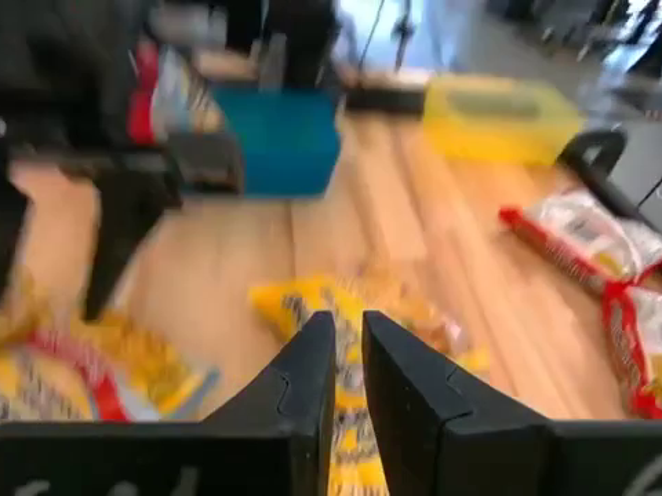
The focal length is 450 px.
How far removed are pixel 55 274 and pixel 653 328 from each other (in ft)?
1.592

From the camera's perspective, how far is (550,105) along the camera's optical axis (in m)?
0.637

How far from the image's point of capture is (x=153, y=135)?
0.661ft

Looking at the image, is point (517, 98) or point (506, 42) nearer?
point (517, 98)

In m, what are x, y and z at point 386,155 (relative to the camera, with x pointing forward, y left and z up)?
(0.586, -0.071, 0.120)

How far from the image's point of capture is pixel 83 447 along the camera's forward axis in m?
0.034

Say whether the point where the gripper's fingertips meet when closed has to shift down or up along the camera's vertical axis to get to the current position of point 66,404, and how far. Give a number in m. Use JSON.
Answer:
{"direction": "down", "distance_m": 0.074}

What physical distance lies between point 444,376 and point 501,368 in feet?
1.055

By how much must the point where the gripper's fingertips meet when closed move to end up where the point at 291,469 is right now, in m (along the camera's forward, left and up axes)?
(-0.073, 0.008, 0.002)

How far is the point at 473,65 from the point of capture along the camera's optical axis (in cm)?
326.4

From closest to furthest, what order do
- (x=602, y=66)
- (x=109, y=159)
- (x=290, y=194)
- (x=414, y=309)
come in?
(x=109, y=159) < (x=414, y=309) < (x=290, y=194) < (x=602, y=66)

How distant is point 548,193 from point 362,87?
29.8 centimetres

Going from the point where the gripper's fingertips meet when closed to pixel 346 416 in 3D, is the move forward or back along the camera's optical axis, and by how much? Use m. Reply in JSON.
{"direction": "forward", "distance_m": 0.166}

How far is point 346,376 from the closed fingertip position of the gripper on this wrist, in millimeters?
199

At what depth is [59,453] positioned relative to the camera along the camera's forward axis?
0.111ft

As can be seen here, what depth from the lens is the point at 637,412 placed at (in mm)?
336

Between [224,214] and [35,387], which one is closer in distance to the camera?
[35,387]

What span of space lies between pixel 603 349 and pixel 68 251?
0.473m

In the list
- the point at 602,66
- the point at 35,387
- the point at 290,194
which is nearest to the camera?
the point at 35,387

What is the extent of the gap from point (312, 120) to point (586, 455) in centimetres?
48.7

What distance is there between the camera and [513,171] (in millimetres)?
603

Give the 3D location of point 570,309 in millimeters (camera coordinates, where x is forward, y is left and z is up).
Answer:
(426, -222, -57)

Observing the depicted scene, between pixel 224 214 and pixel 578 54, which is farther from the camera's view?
pixel 578 54

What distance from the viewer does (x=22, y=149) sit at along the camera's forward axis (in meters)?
0.208

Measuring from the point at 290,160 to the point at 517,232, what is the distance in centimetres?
25.4

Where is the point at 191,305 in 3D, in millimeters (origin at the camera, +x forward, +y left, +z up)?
(361, 115, -47)

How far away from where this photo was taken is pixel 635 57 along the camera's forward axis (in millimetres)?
3764
